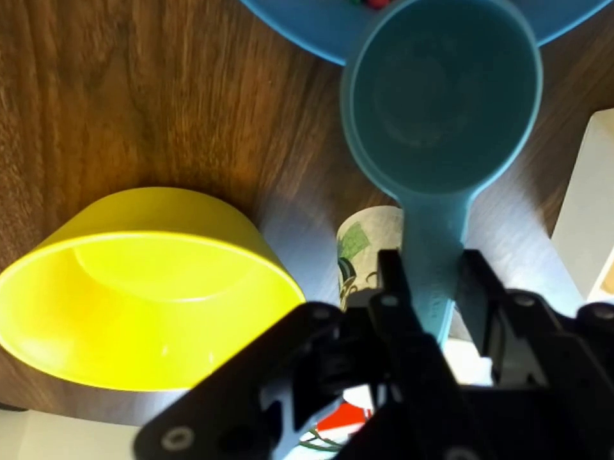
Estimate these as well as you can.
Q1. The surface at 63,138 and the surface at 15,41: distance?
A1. 54 millimetres

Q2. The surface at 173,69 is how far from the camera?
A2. 238 millimetres

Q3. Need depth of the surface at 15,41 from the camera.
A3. 222 millimetres

